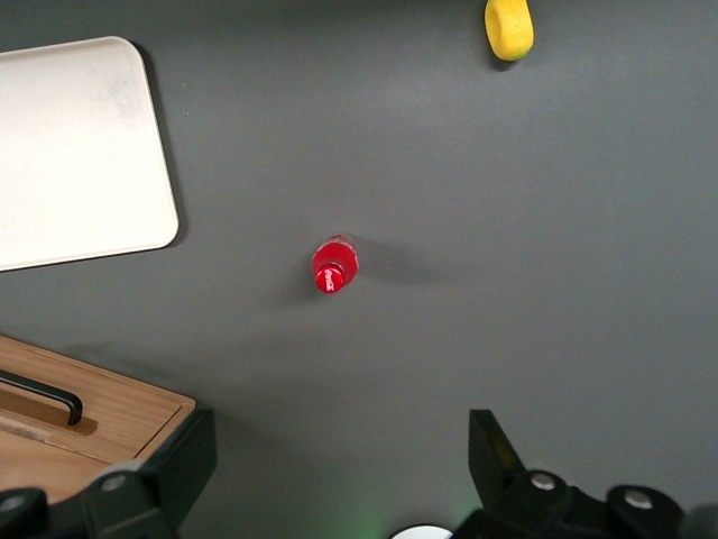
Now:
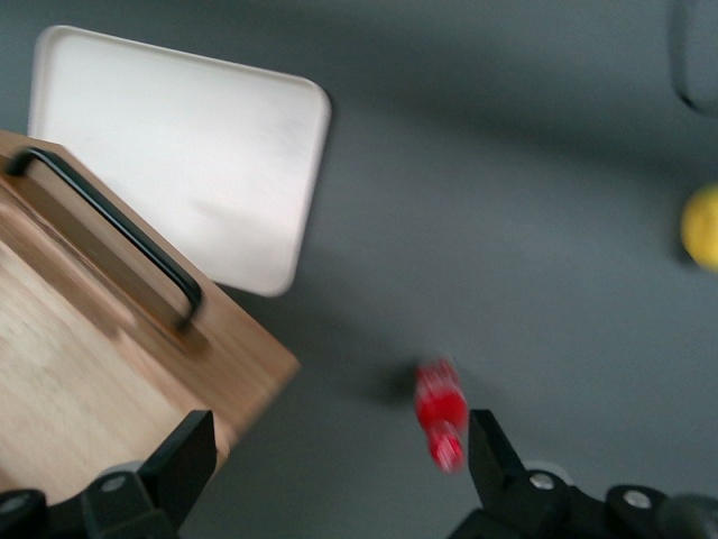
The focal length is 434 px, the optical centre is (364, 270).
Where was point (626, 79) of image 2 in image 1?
out of view
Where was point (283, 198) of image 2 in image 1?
[140, 154]
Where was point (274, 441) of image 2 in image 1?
[231, 376]
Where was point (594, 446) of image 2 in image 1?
[498, 258]
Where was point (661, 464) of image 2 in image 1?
[557, 248]
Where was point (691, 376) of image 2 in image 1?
[548, 162]
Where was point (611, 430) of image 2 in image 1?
[506, 238]
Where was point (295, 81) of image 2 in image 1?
[101, 43]
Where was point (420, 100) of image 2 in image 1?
[218, 16]
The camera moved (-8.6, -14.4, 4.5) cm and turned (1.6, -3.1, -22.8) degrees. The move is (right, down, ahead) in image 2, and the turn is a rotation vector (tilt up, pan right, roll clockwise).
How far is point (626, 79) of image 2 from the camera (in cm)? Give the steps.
Same point in image 1: out of view, so can't triangulate
Estimated depth ≈ 48.3 cm
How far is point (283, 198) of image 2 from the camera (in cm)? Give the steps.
Same point in image 1: (140, 154)
Lens distortion: small
Corrected for the turn = (140, 154) rotated by (-1.6, 3.1, 22.8) degrees = (228, 99)
Shift in y = 99 − 198 = -99 px
Pixels from centre = 99 − 270 = -171 px
Depth = (focal length × move down − pixels from centre × move ahead) / shift = (434 × (-14.4) − (-171) × 4.5) / (-99) = (-6249.6 − (-769.5)) / (-99) = -5480.1 / (-99) = 55.4 cm
